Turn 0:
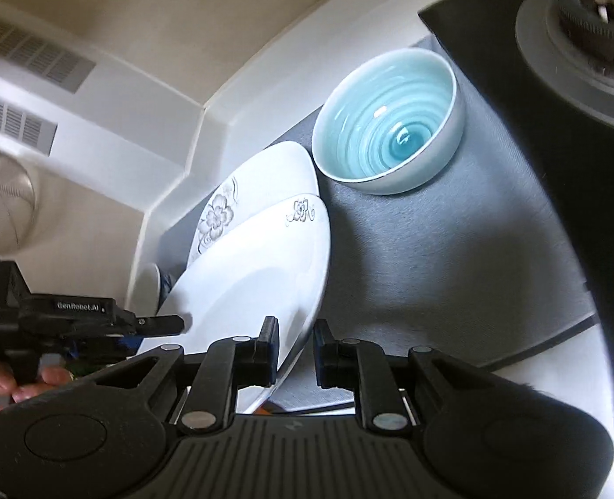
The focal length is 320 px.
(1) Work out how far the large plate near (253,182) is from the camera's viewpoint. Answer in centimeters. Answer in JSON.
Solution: {"value_cm": 35.4}
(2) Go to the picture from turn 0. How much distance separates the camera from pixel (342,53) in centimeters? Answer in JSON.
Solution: {"value_cm": 36.3}
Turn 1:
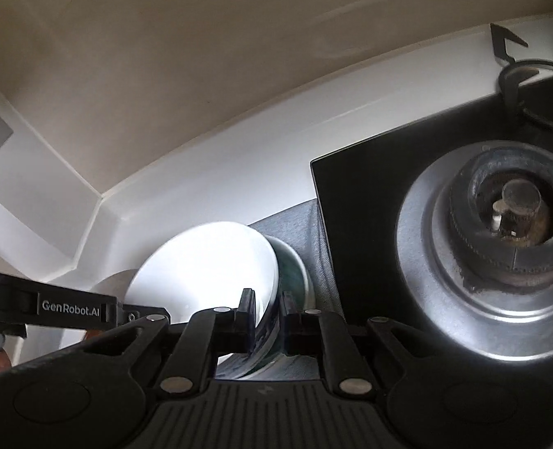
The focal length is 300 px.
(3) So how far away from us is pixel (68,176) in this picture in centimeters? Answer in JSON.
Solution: {"value_cm": 42.9}
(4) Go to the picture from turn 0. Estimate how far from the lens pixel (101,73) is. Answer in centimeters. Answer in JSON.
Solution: {"value_cm": 37.1}
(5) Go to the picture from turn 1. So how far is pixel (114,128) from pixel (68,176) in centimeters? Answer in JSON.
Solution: {"value_cm": 13.0}
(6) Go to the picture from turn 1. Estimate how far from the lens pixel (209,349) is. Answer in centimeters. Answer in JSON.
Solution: {"value_cm": 7.5}
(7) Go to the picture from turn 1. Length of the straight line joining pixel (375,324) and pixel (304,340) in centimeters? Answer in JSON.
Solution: {"value_cm": 2.4}
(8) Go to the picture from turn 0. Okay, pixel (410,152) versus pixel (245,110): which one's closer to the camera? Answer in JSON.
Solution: {"value": "pixel (410,152)"}
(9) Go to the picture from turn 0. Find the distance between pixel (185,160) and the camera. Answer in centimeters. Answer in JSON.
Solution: {"value_cm": 46.0}
